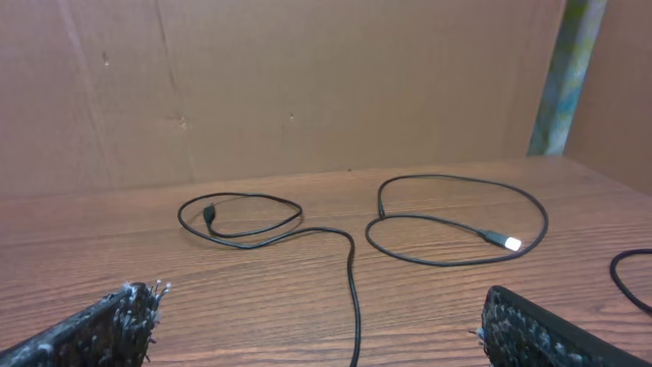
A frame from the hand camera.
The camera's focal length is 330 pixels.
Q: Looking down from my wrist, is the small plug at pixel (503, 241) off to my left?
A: no
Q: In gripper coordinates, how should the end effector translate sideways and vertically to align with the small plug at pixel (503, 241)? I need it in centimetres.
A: 22.3 cm right, 16.5 cm down
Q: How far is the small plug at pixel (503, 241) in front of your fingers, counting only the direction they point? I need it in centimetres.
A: 27.1 cm
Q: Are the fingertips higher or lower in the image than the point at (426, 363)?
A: higher
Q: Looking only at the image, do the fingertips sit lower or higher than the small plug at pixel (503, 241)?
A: lower
